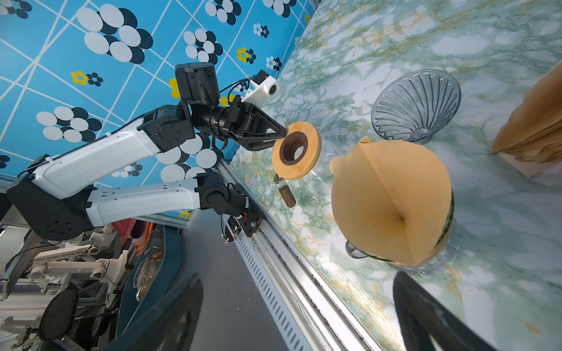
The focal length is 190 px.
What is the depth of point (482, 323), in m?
0.217
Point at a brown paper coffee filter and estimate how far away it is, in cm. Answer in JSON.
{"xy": [391, 188], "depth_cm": 20.3}
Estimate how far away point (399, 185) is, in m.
0.195
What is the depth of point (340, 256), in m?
0.350
